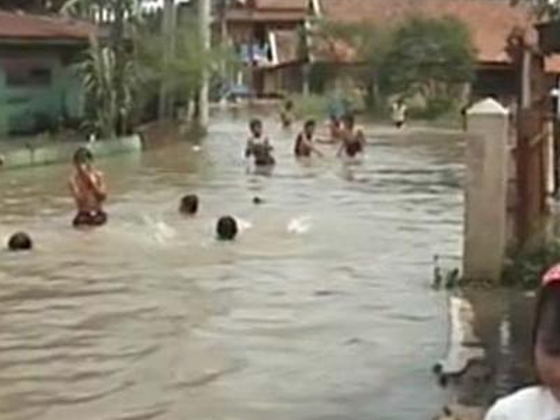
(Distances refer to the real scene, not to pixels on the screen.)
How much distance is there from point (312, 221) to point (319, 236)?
6.23 ft

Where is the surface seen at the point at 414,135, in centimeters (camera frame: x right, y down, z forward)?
(394, -218, 4609)

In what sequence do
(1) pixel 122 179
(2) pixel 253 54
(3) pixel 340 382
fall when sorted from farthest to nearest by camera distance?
(2) pixel 253 54 → (1) pixel 122 179 → (3) pixel 340 382

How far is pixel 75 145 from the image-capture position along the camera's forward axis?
36.2 metres

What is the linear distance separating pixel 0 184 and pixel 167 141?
13.7 m

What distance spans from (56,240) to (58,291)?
4276 millimetres

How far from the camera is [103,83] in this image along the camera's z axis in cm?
3817

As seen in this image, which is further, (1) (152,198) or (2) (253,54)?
(2) (253,54)

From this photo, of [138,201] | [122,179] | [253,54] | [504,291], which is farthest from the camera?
[253,54]

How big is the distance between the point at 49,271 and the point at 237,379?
6.11 m

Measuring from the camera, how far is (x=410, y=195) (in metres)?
26.0

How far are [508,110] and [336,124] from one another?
24.5 metres

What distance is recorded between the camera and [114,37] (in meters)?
39.9

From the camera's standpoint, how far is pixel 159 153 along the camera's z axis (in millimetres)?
37576

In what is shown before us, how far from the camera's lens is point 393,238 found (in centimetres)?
1983

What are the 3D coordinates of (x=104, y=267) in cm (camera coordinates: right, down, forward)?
(-188, 62, 1674)

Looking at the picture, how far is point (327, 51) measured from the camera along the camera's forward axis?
212ft

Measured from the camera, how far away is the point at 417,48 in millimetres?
57505

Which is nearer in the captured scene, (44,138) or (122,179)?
(122,179)

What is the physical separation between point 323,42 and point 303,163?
107ft

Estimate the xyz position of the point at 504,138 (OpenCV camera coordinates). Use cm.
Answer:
(190, -61, 1339)

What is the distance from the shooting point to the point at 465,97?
189 feet

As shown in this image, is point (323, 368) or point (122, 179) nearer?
point (323, 368)
